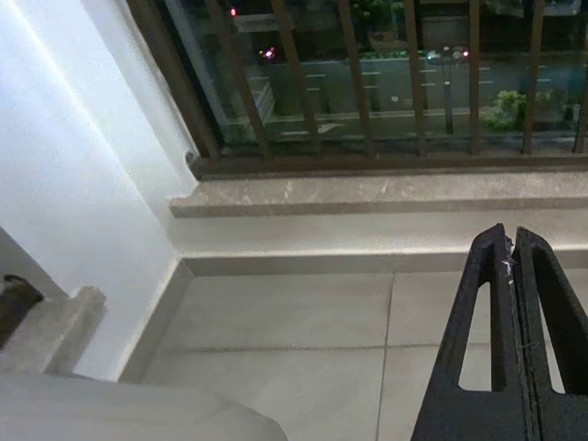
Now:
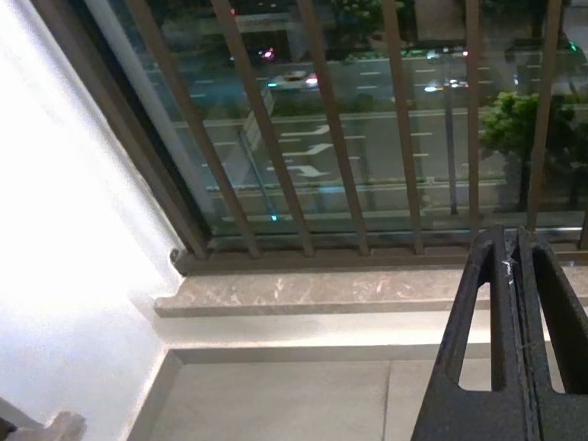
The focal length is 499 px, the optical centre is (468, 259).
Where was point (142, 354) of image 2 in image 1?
[157, 255]
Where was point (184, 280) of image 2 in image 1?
[198, 183]
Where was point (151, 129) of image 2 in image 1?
[172, 24]
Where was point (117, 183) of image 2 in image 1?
[140, 72]
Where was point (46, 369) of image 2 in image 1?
[72, 246]
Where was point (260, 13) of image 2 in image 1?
out of view
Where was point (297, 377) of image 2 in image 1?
[304, 286]
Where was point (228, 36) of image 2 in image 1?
out of view
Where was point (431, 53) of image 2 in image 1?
out of view
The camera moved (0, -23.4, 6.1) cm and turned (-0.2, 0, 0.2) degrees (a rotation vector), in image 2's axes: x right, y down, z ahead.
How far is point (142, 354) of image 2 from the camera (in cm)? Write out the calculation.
In image 1: (157, 255)
Lens distortion: too large to triangulate
Depth ~ 115.6 cm
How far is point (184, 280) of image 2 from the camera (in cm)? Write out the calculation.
In image 1: (198, 183)
Lens distortion: small
Without the rotation = (198, 183) rotated by (0.2, 0, -0.2) degrees = (198, 182)
Disparity in y = 182 - 280 = -98 px
Pixels from centre = 182 - 259 = -77 px
Depth = (focal length * move down - pixels from centre * move ahead) / disparity = (499 * (-23.4) - (-77) * 6.1) / (-98) = (-11676.6 - (-469.7)) / (-98) = -11206.9 / (-98) = 114.4 cm
